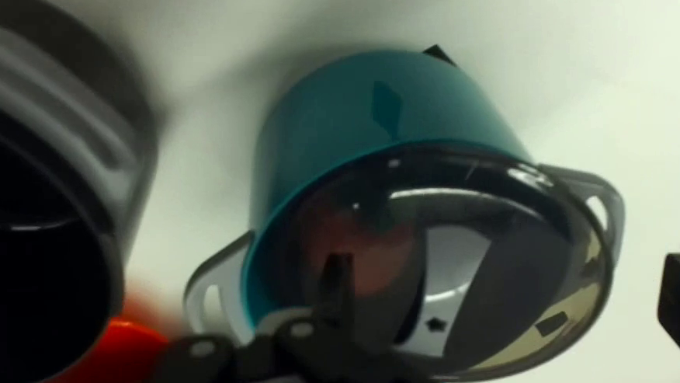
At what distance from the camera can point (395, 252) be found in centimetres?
17.5

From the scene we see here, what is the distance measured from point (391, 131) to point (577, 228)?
69mm

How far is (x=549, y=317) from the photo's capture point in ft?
0.671

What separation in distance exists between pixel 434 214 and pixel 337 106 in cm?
5.2

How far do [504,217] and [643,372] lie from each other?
0.303 metres

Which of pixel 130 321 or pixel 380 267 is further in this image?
pixel 130 321

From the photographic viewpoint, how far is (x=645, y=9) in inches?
9.01

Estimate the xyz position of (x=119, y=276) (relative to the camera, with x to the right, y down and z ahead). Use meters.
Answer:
(-0.061, 0.024, 0.167)

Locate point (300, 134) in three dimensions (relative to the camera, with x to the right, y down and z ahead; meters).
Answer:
(-0.013, -0.019, 0.193)

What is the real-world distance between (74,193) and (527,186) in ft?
0.402

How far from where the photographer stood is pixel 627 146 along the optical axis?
0.271 meters

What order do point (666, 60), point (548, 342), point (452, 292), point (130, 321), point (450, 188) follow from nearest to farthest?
point (450, 188)
point (452, 292)
point (548, 342)
point (666, 60)
point (130, 321)

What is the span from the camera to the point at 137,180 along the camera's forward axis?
16.1cm

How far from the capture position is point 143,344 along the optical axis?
292 millimetres

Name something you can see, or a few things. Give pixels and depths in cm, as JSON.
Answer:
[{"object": "squat teal-blue pot", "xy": [349, 118], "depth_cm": 18.1}]

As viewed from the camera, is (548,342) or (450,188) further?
(548,342)

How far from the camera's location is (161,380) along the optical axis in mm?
102

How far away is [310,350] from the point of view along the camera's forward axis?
0.358 feet
